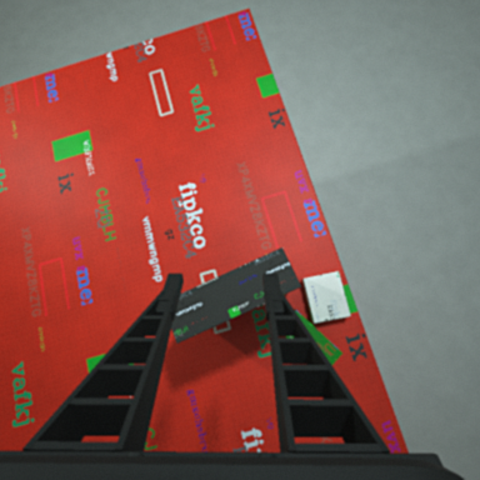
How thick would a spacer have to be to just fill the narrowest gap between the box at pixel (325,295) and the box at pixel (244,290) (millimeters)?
24
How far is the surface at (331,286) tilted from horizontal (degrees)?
0
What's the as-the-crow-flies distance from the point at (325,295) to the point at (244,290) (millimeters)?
183
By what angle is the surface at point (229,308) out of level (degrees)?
0
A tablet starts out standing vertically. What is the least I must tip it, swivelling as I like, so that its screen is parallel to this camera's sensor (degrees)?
78
